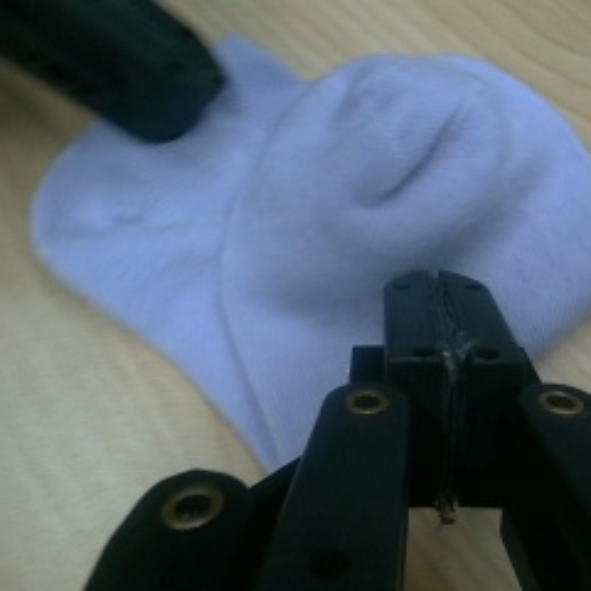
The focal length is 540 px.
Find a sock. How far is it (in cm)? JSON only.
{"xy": [373, 173], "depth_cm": 10.6}
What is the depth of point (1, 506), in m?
0.099
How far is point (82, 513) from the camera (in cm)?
9.9
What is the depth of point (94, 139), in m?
0.126
